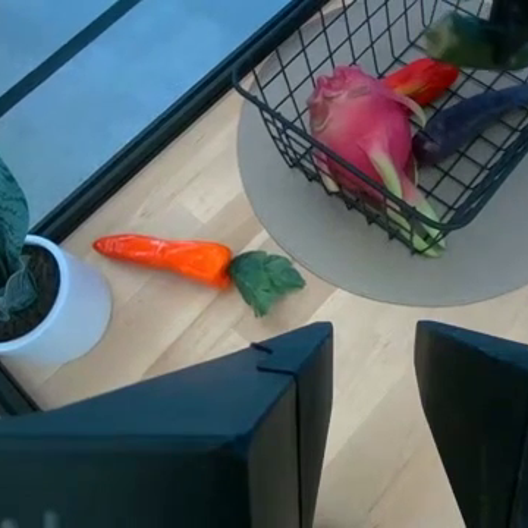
- Is the carrot near (167, 257) inside 20 cm of the manipulator's finger tips?
- no
